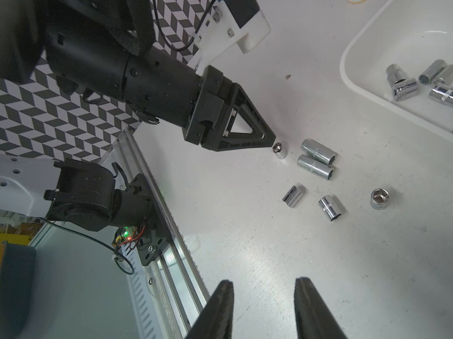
What's the offset between my fingertips and the short chrome steel socket located at [446, 94], per axis of my own frame?
a: left 8.3 in, down 2.7 in, forward 6.4 in
b: left 8.3 in, up 2.7 in, forward 6.4 in
c: right 8.3 in, down 2.7 in, forward 6.4 in
d: right 8.3 in, up 2.7 in, forward 6.4 in
Answer:
d
